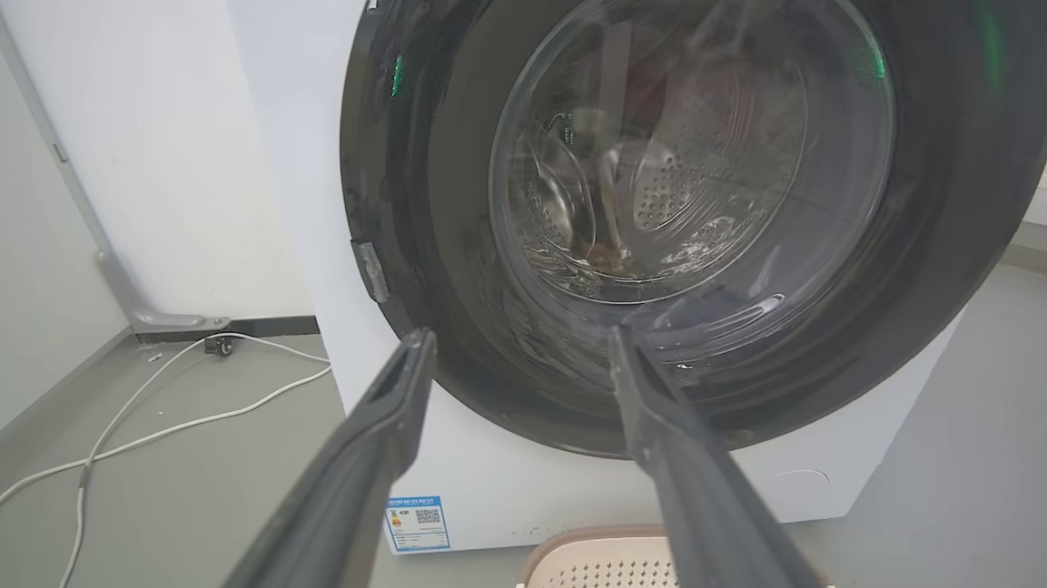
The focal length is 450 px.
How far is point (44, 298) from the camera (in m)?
0.799
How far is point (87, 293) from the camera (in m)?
0.894
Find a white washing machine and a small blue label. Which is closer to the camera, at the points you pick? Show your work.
White washing machine: at (528, 114), depth ≈ 32.7 cm
Small blue label: at (415, 518), depth ≈ 53.1 cm
Compare the depths: 32.7 < 53.1
Closer to the camera: white washing machine
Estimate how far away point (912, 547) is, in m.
0.581
